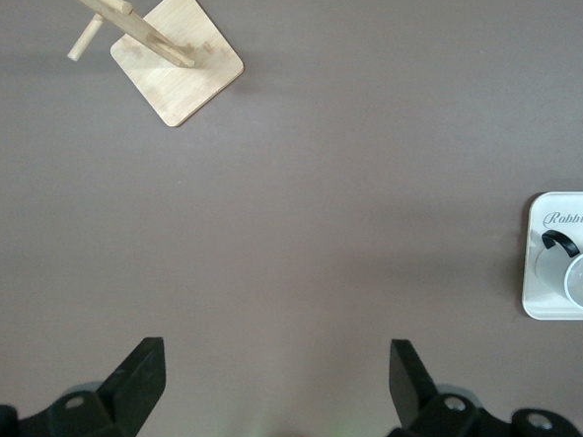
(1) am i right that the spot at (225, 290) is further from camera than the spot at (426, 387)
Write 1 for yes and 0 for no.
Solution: 1
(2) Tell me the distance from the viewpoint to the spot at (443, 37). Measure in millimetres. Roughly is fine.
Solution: 592 millimetres
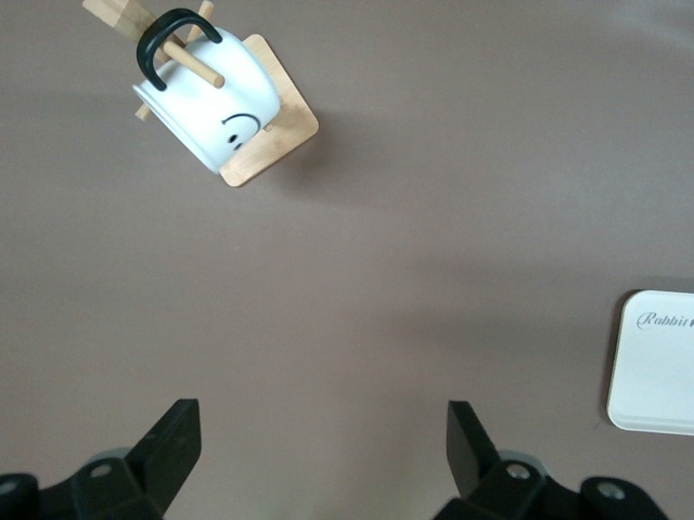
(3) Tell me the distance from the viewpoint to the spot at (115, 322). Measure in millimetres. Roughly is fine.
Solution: 660 millimetres
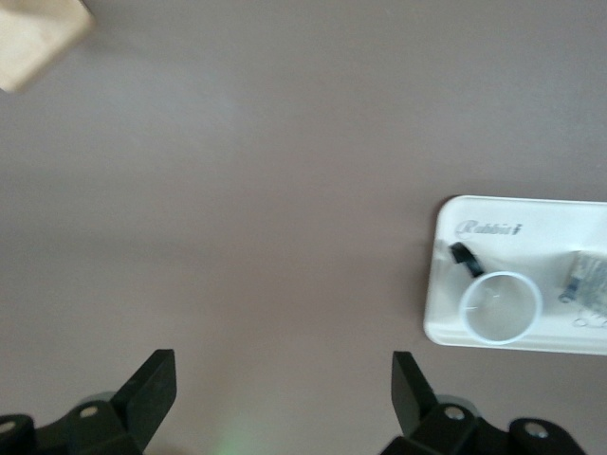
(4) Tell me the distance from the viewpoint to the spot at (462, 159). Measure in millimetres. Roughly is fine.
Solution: 487 millimetres
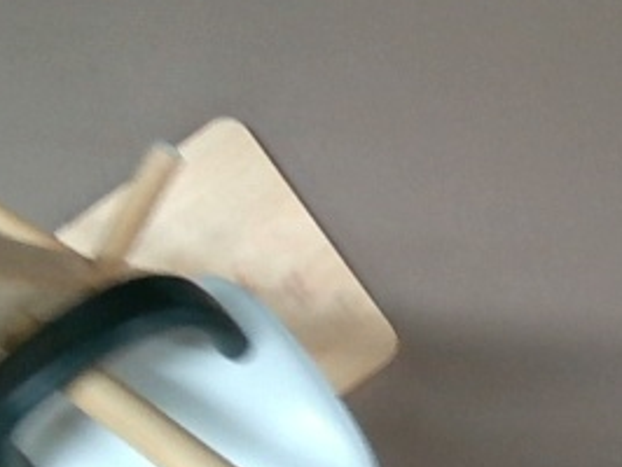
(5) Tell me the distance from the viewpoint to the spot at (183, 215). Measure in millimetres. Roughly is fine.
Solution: 513 millimetres
